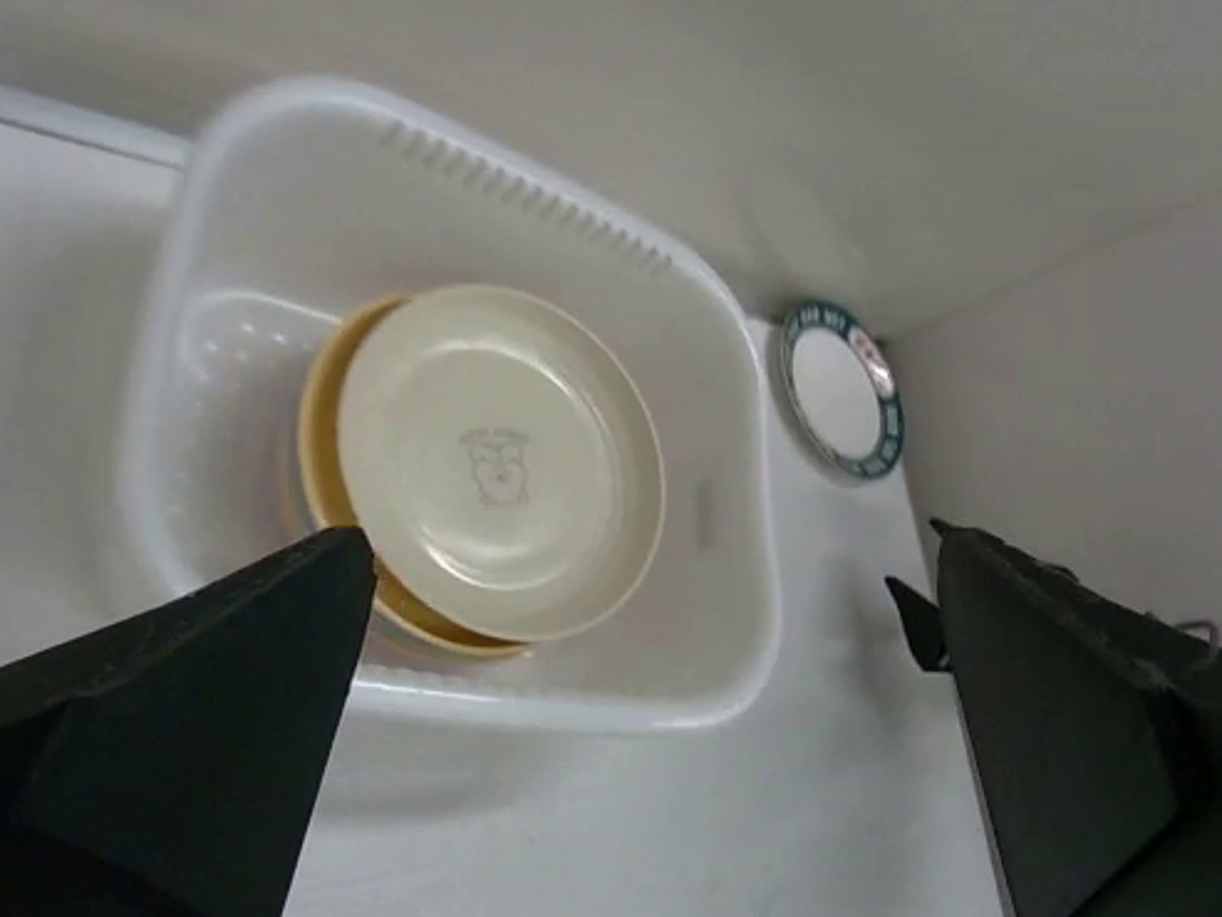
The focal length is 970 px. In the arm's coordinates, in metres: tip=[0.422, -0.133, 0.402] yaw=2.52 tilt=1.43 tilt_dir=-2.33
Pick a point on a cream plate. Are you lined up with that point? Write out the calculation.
Cream plate: at (504, 472)
Where the gripper would land if lowered vertically: (60, 808)
Offset right in the image ≈ 0.155 m
Offset up in the image ≈ 0.182 m
Image right, in the arm's axes = (cos(yaw), sin(yaw)) = (cos(2.52), sin(2.52)) = (-0.813, 0.582)
Image up, in the arm's axes = (-sin(yaw), cos(yaw)) = (-0.582, -0.813)
Move = offset right × image right + offset up × image up = 0.155 × (-0.813, 0.582) + 0.182 × (-0.582, -0.813) = (-0.232, -0.058) m
Target = tip + move = (0.422, -0.133) + (-0.232, -0.058) = (0.190, -0.191) m
Distance to move = √((-0.232)² + (-0.058)²) = 0.239 m
Lined up (within 0.02 m)? 0.239 ≥ 0.02, so no
